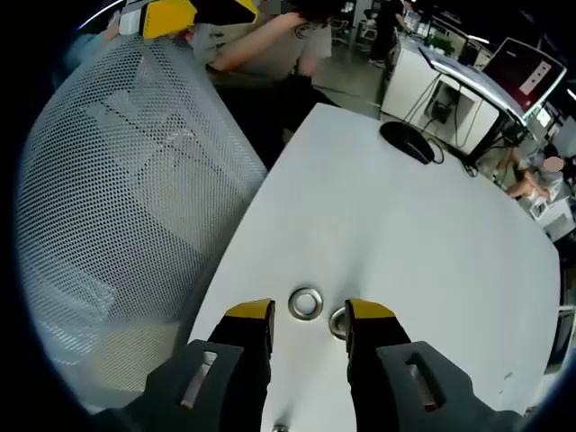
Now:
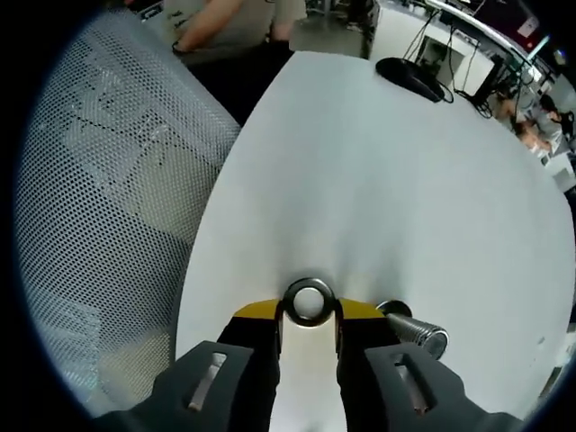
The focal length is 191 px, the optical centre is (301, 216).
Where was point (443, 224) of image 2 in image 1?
[408, 262]
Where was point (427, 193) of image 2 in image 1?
[399, 239]
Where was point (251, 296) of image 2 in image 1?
[266, 294]
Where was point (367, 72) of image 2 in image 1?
[373, 132]
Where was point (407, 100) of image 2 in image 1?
[401, 161]
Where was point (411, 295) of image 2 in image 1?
hidden
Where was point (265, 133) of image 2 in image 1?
[288, 180]
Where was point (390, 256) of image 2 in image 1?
[363, 280]
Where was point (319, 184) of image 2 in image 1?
[322, 224]
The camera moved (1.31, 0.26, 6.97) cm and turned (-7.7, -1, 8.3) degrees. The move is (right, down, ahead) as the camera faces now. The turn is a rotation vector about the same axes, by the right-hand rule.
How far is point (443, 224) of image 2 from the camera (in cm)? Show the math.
Match in image 1: (408, 262)
Lens distortion: too large to triangulate
Depth: about 13.7 cm
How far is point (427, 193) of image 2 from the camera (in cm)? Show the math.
Match in image 1: (399, 239)
Lens distortion: too large to triangulate
Depth: about 14.7 cm
